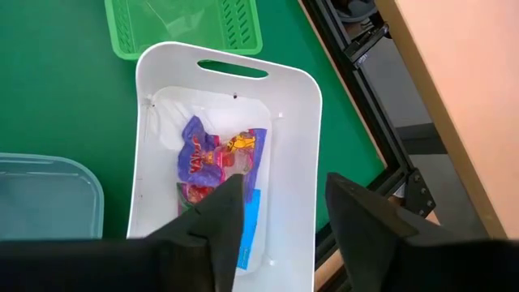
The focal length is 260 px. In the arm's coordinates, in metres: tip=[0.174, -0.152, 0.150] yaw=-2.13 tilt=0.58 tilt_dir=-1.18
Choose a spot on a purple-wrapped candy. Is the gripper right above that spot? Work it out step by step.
Purple-wrapped candy: pixel (220, 158)
Spot straight below the gripper: (212, 180)
Offset right in the picture: about 0.002 m
Offset up in the picture: about 0.020 m
Picture right, in the arm's axes = (cos(yaw), sin(yaw)) = (cos(-2.13), sin(-2.13)) = (-0.531, -0.848)
Picture up, in the arm's axes = (-sin(yaw), cos(yaw)) = (0.848, -0.531)
Move = offset right * picture right + offset up * picture up = 0.002 * (-0.531, -0.848) + 0.020 * (0.848, -0.531) = (0.016, -0.012) m
New position = tip + move = (0.174, -0.152) + (0.016, -0.012) = (0.190, -0.164) m
Distance to move = sqrt(0.016^2 + (-0.012)^2) = 0.02000 m
Lined up (within 0.02 m)? 0.02000 >= 0.02, so no
